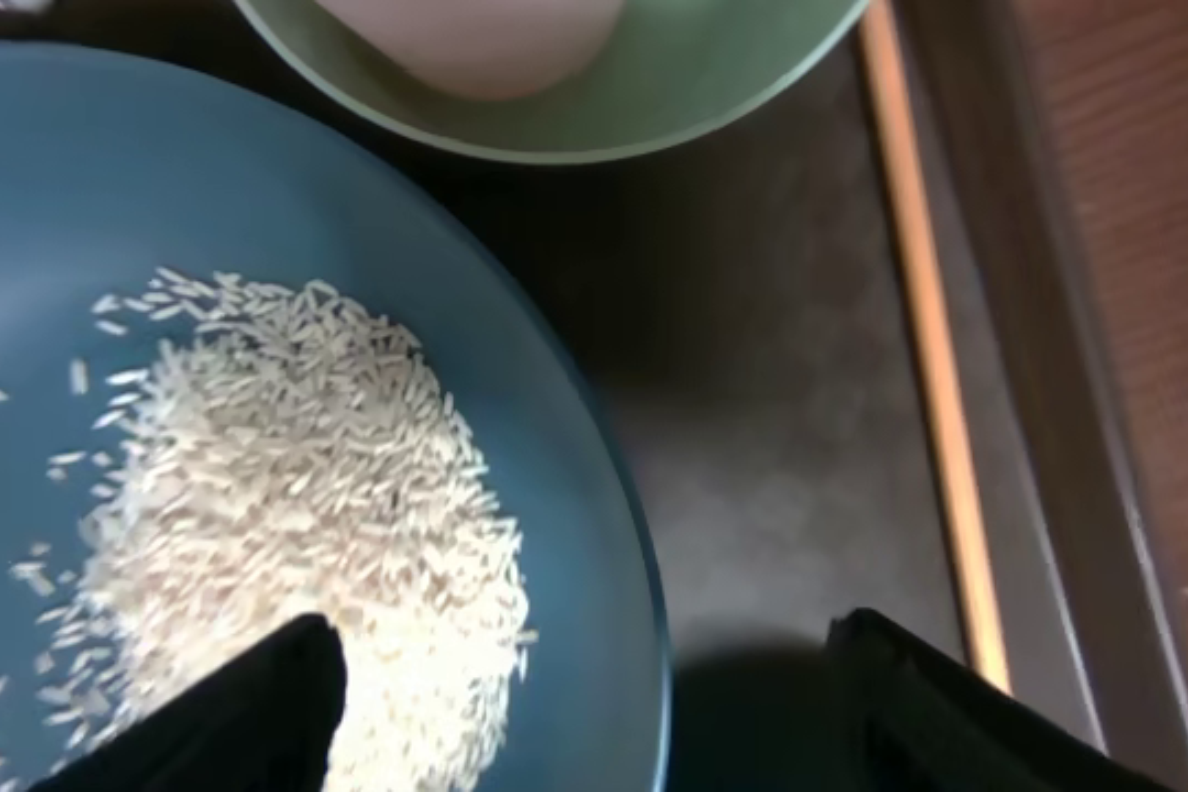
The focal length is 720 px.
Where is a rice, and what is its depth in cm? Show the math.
Pixel: (289, 529)
Endpoints: (100, 495), (520, 571)
Size in the image = √((520 - 100)² + (571 - 495)²) = 427 px
Actual size ≈ 9.6 cm
Depth = focal length · actual size / size in the image = 720 · 9.6 / 427 = 16.2 cm
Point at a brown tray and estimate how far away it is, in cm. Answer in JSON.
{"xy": [751, 397], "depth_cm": 15.9}
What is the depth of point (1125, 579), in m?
0.16
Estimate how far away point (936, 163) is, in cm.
15.3
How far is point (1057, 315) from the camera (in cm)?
15.6
